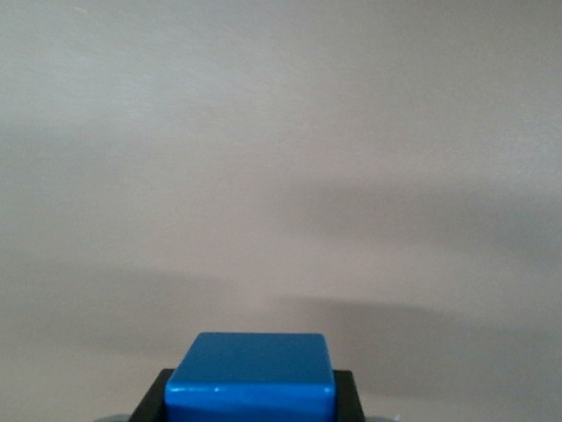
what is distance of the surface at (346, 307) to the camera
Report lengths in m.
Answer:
about 0.258 meters
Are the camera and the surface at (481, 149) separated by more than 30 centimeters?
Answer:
no
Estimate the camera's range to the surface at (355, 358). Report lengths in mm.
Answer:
about 262 millimeters
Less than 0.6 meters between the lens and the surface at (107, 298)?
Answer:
yes
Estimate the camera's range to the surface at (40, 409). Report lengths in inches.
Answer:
about 11.4 inches
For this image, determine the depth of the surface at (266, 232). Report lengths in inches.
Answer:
about 10.1 inches
